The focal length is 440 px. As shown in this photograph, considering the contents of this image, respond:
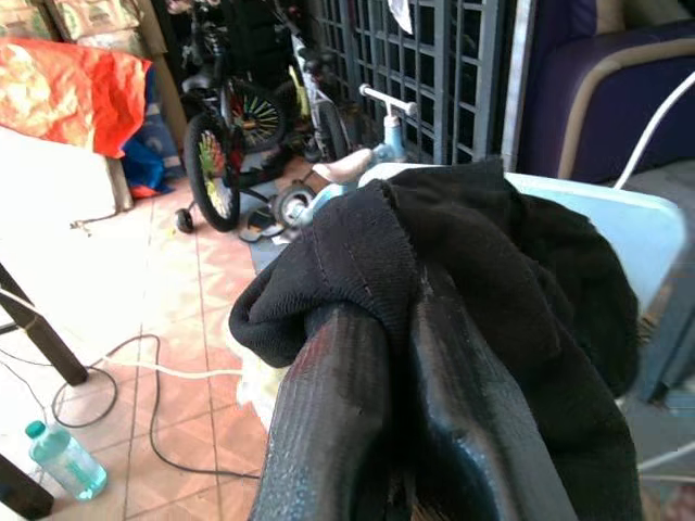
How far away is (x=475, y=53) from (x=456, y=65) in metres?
0.062

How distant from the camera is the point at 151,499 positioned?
0.916 metres

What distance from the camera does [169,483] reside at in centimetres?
93.7

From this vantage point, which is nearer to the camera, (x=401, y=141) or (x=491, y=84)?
(x=491, y=84)

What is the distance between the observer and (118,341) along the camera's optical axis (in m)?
1.295

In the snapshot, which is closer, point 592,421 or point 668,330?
point 592,421

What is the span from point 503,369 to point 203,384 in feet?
3.851

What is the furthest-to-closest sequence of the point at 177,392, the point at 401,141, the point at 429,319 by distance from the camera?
the point at 401,141, the point at 177,392, the point at 429,319

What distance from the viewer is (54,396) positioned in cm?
116.4

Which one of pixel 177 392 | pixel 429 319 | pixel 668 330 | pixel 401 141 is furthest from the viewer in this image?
pixel 401 141

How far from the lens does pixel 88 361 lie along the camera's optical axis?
1244 mm

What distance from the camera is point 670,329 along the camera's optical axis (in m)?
0.869

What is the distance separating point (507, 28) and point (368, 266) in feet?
4.469

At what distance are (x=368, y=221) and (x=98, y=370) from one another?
1.355 metres

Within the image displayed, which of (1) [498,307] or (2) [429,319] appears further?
(1) [498,307]

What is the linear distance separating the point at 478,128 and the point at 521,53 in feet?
0.736

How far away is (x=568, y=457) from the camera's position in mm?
104

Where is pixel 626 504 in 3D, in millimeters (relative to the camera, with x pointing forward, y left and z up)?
(101, -63, -56)

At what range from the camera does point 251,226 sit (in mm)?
1651

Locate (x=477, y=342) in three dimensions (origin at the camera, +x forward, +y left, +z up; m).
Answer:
(0.066, -0.020, -0.013)

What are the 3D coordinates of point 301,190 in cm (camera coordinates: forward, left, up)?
(158.4, 16.0, 23.2)

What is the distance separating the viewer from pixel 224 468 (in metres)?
0.947

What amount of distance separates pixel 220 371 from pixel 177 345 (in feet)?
0.598
